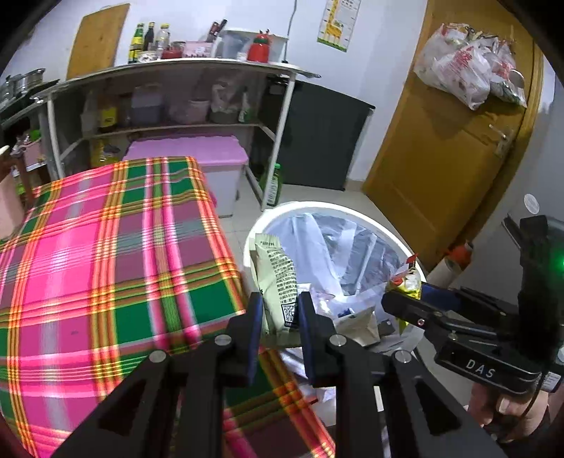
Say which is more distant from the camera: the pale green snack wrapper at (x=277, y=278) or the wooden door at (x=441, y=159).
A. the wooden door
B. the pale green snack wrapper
A
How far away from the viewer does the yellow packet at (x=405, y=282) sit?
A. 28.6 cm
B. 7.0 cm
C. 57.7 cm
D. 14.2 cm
D
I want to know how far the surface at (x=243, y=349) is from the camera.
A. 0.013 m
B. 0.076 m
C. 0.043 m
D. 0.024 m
B
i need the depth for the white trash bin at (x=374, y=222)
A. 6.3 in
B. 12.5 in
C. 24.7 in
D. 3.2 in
B
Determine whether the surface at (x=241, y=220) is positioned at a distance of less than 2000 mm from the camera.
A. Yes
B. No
A
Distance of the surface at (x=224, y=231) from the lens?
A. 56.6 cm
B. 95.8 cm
B
